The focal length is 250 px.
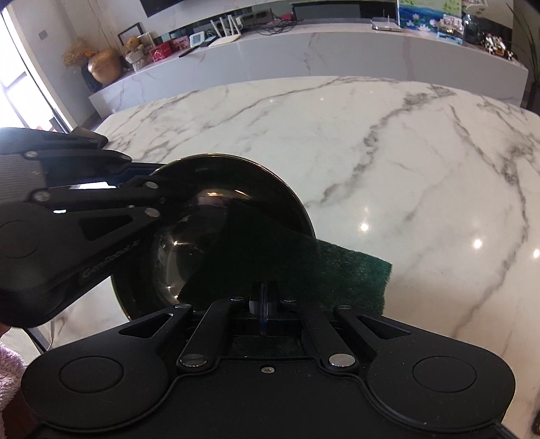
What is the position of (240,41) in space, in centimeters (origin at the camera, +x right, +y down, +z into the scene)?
(-16.7, -109.5, 119.4)

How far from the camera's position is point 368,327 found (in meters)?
0.081

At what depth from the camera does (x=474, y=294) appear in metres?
0.159

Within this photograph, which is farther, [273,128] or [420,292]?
[273,128]

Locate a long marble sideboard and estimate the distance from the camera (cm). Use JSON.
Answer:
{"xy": [338, 54], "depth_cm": 110.9}

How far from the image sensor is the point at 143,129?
0.483m

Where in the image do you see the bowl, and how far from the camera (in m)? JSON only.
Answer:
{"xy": [216, 189], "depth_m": 0.150}

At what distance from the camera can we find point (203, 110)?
0.450 meters

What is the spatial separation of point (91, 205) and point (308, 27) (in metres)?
1.583

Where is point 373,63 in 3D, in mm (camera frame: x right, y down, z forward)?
(573, -890, 1078)

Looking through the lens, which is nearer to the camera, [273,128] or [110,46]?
[273,128]

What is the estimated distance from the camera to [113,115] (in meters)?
0.649

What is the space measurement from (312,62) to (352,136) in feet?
3.997

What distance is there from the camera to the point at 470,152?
0.243 meters

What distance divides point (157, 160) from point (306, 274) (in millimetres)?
348

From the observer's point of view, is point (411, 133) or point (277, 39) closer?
point (411, 133)

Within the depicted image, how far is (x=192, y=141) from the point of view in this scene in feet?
1.266

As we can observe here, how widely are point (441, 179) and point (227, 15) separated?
5.633 feet

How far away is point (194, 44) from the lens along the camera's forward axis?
1.431m
